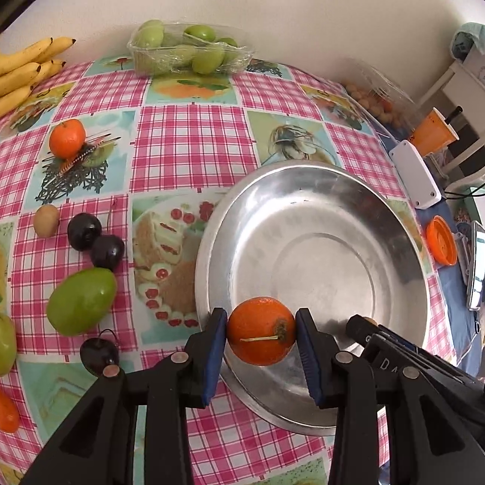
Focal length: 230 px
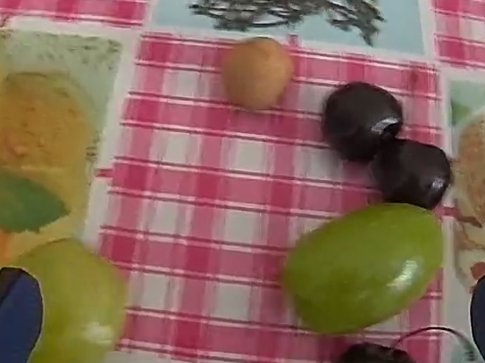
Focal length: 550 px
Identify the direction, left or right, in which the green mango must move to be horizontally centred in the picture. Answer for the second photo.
left

